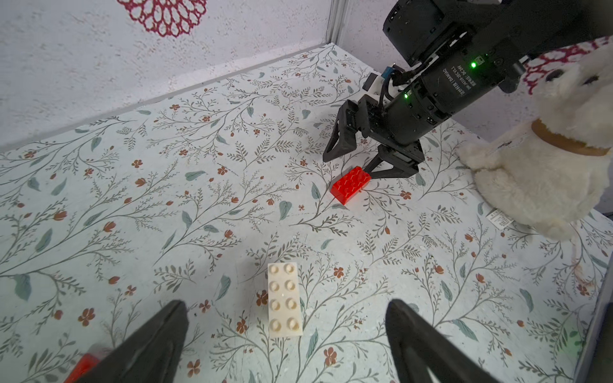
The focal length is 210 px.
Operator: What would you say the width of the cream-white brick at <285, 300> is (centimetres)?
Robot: Approximately 3.1 cm
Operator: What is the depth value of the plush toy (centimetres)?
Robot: Approximately 32.2 cm
